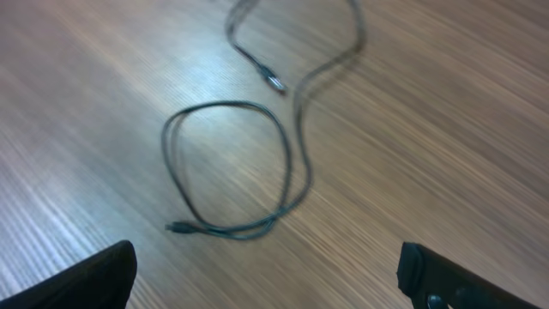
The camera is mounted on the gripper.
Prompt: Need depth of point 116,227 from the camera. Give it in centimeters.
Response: Maybe 26.1 centimeters.

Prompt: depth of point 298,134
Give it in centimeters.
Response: 26.0 centimeters from the camera.

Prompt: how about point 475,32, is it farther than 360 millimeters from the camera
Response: no

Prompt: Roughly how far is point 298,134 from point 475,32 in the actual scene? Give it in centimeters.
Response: Approximately 19.4 centimeters.

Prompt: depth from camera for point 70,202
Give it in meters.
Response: Roughly 0.271 meters.

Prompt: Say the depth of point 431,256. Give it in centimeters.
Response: Somewhere near 8.2 centimeters.

